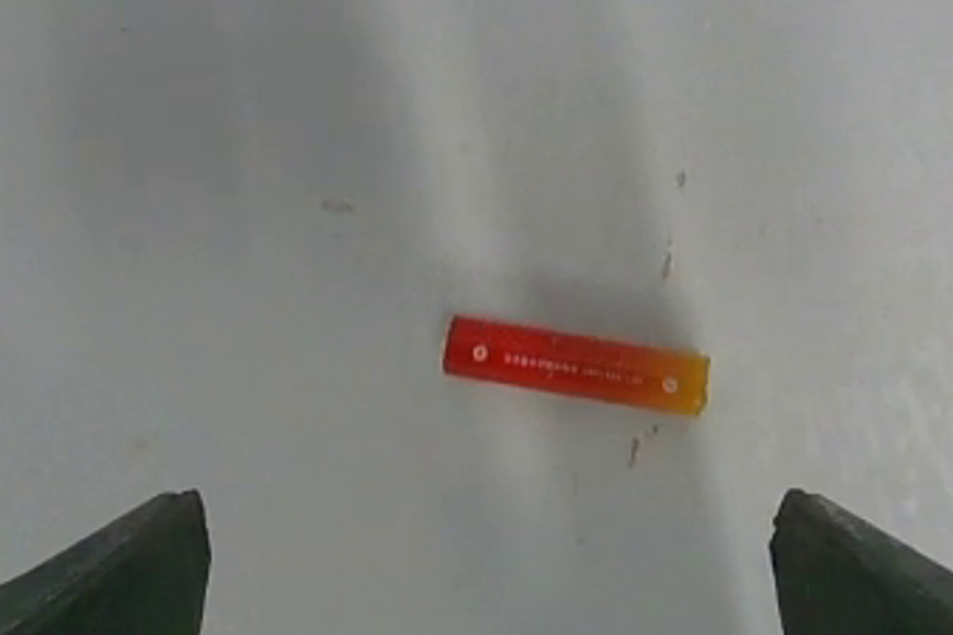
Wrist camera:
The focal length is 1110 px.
* **the orange battery located at (494, 351) depth along approach from the gripper tips:** 1.7 inches
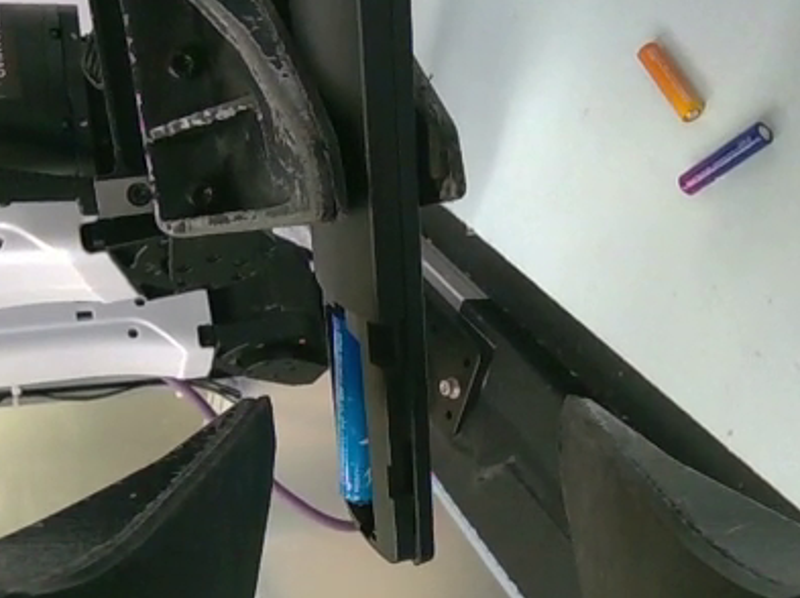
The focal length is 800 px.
* **the blue-purple battery located at (754, 139) depth along approach from the gripper tips:** 6.9 inches
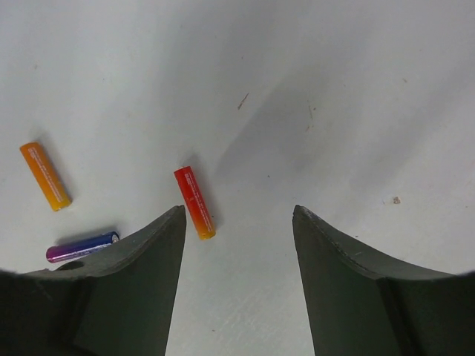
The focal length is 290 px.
* **the red-orange battery located at (185, 177) depth along approach from the gripper tips:** 0.9 inches
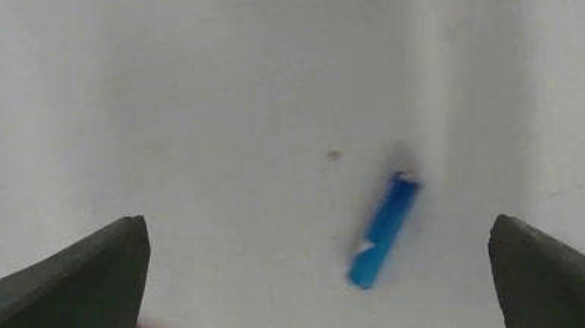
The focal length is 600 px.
* **the blue battery located at (374, 244) depth along approach from the gripper tips:** 1.0 inches
